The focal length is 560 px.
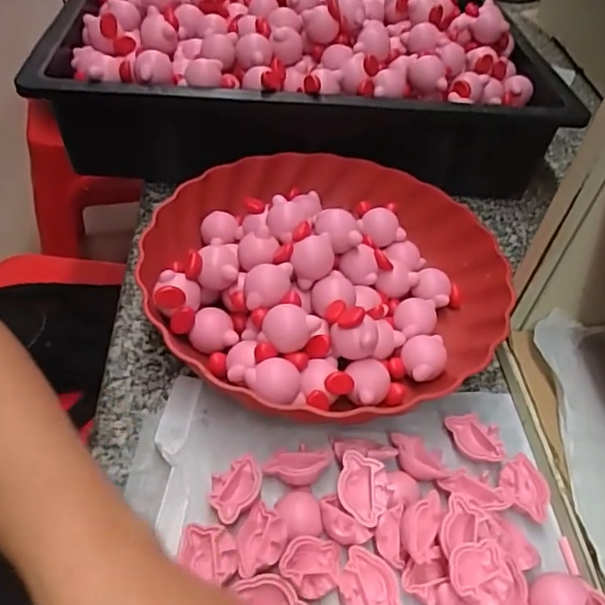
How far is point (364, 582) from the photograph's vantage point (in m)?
0.271

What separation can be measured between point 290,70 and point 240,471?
12.73 inches

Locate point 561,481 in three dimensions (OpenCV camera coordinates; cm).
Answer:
(14.5, 10.1, 31.1)

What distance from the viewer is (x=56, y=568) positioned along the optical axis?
0.185m

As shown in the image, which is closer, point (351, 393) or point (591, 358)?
point (351, 393)

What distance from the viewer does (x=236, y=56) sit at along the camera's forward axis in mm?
456

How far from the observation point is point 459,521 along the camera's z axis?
276 mm

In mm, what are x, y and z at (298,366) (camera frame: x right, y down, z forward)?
(-2, 37, 326)

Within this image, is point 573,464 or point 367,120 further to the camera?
point 367,120

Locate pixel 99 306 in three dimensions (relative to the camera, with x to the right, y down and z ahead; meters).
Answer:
(-0.233, 0.004, 0.654)

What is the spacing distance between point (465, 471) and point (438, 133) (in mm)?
271

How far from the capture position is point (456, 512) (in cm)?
27.5

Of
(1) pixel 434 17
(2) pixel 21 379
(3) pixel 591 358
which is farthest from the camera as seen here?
(1) pixel 434 17

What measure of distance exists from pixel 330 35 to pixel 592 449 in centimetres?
37.9

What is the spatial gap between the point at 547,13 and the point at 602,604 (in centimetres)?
92.1

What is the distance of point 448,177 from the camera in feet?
1.634

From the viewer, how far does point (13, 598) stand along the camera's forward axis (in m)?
0.343

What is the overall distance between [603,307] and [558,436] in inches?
3.69

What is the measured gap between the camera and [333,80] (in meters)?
0.442

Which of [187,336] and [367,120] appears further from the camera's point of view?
[367,120]

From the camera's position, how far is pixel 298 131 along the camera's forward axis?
45.6 cm

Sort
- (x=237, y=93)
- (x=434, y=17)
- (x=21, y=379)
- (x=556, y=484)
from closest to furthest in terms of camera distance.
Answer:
(x=21, y=379) → (x=556, y=484) → (x=237, y=93) → (x=434, y=17)

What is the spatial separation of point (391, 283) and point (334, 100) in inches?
6.14
